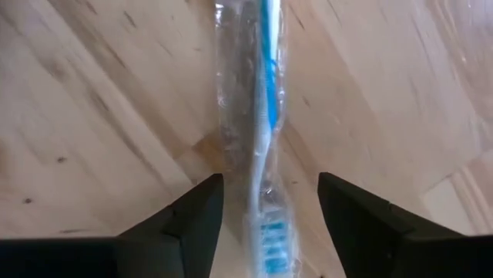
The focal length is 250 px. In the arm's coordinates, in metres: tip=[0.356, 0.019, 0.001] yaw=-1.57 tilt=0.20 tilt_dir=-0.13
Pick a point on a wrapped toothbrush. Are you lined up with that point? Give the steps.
Wrapped toothbrush: pixel (262, 116)
Going straight down, the gripper lands at: (273, 175)
Offset right in the picture ~ -0.006 m
Offset up in the picture ~ 0.028 m
Picture right, in the arm's axes = (cos(yaw), sin(yaw)) = (cos(-1.57), sin(-1.57)) = (0.001, -1.000)
Picture up, in the arm's axes = (-sin(yaw), cos(yaw)) = (1.000, 0.001)
Move = offset right * picture right + offset up * picture up = -0.006 * (0.001, -1.000) + 0.028 * (1.000, 0.001) = (0.028, 0.006) m
New position = tip + move = (0.356, 0.019) + (0.028, 0.006) = (0.384, 0.025) m
Length of the move = sqrt(0.028**2 + 0.006**2) = 0.029 m
Lined up (within 0.02 m)? 0.029 >= 0.02, so no
